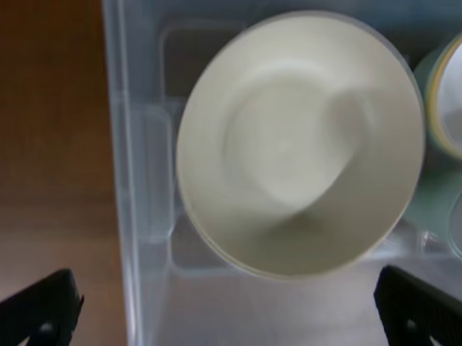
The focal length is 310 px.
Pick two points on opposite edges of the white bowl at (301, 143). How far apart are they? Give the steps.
True size ≈ 20.0 cm
Edges: (177, 155), (423, 133)
Apparent size = √((423 − 177)² + (155 − 133)²) = 247 px
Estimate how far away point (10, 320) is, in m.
0.066
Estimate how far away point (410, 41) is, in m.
0.306
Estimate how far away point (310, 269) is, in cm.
26.2
